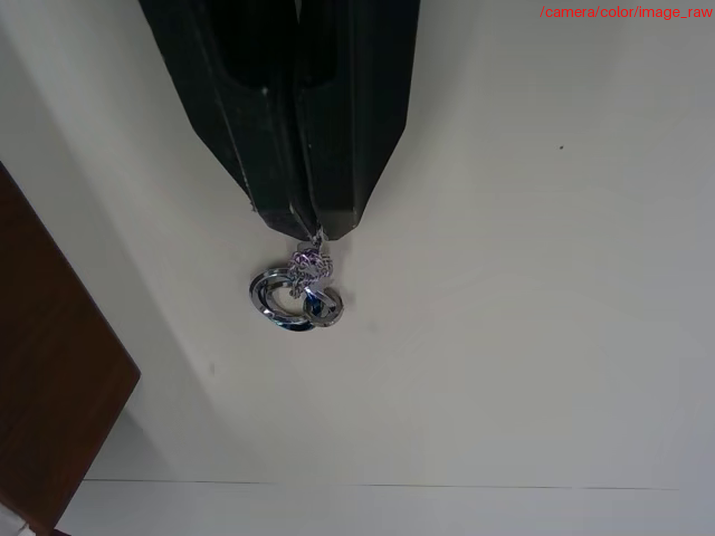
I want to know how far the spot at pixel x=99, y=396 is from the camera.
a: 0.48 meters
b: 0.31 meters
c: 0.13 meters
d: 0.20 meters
c

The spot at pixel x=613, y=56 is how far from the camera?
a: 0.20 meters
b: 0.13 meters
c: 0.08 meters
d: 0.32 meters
c

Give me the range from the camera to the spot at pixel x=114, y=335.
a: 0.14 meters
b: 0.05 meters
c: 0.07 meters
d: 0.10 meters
a

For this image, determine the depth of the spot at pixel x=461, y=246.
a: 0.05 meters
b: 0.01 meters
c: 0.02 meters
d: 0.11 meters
d

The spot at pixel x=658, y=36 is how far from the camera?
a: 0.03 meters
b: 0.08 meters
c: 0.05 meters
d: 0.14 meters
b

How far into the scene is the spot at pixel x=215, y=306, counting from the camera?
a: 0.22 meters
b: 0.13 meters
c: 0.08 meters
b

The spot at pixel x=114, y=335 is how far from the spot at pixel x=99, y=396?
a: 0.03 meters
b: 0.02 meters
b

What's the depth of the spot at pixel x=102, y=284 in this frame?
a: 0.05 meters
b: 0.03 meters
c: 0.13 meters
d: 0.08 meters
c

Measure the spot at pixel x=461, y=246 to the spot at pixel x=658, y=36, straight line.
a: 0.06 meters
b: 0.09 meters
a

